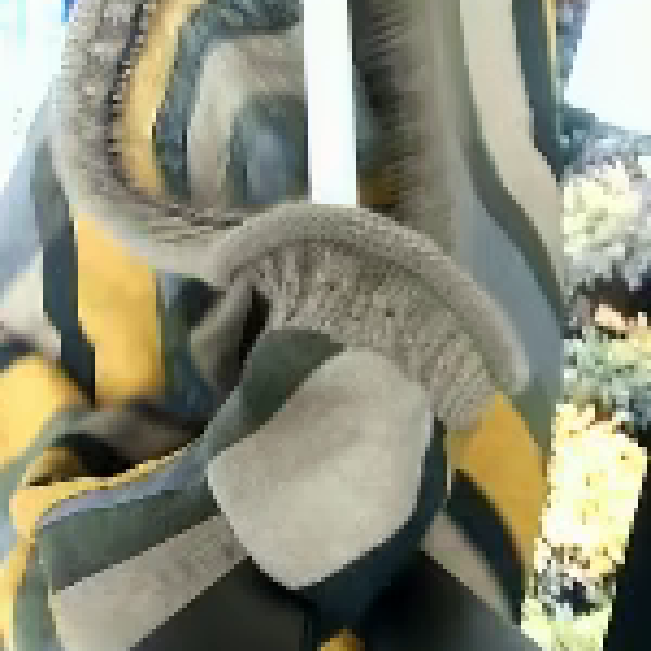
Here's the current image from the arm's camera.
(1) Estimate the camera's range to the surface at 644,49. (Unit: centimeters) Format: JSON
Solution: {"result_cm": 46.2}
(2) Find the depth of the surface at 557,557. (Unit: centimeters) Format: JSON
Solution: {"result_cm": 41.2}
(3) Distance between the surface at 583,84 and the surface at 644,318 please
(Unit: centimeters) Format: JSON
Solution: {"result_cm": 10.7}
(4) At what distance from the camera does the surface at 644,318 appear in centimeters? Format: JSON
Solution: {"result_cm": 43.6}
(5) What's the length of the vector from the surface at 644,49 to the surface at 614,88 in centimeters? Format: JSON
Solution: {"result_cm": 2.3}
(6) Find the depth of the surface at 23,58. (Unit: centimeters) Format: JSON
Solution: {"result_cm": 46.2}
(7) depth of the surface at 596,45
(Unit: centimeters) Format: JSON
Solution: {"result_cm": 46.4}
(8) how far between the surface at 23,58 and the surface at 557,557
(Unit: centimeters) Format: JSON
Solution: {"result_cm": 31.2}
